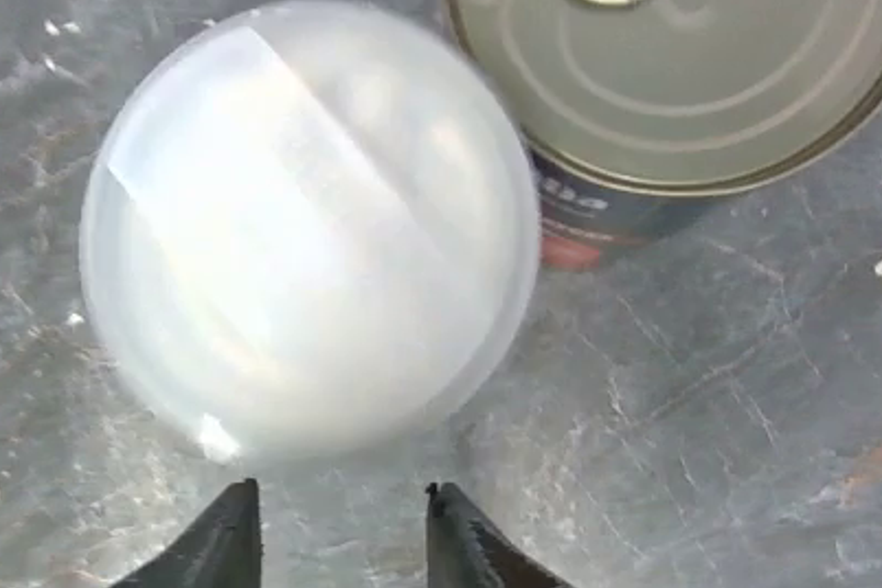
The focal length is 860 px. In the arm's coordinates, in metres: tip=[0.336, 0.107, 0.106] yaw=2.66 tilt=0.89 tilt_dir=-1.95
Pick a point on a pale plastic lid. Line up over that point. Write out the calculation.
Pale plastic lid: pixel (312, 216)
Going straight down, the gripper lands at: (384, 473)
Gap right in the picture ~ -0.001 m
Gap up in the picture ~ 0.045 m
Picture right, in the arm's axes = (cos(yaw), sin(yaw)) = (cos(2.66), sin(2.66)) = (-0.886, 0.463)
Picture up, in the arm's axes = (-sin(yaw), cos(yaw)) = (-0.463, -0.886)
Move = gap right * picture right + gap up * picture up = -0.001 * (-0.886, 0.463) + 0.045 * (-0.463, -0.886) = (-0.020, -0.040) m
New position = tip + move = (0.336, 0.107) + (-0.020, -0.040) = (0.316, 0.067) m
Length of the move = sqrt((-0.020)**2 + (-0.040)**2) = 0.045 m
Lined up before moving (within 0.02 m)? 0.045 >= 0.02, so no
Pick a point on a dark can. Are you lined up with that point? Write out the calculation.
Dark can: pixel (683, 44)
Going straight down, the gripper lands at: (384, 473)
Gap right in the picture ~ 0.054 m
Gap up in the picture ~ 0.073 m
Picture right, in the arm's axes = (cos(yaw), sin(yaw)) = (cos(2.66), sin(2.66)) = (-0.886, 0.463)
Picture up, in the arm's axes = (-sin(yaw), cos(yaw)) = (-0.463, -0.886)
Move = gap right * picture right + gap up * picture up = 0.054 * (-0.886, 0.463) + 0.073 * (-0.463, -0.886) = (-0.082, -0.040) m
New position = tip + move = (0.336, 0.107) + (-0.082, -0.040) = (0.254, 0.067) m
Length of the move = sqrt((-0.082)**2 + (-0.040)**2) = 0.091 m
Lined up (within 0.02 m)? 0.091 >= 0.02, so no
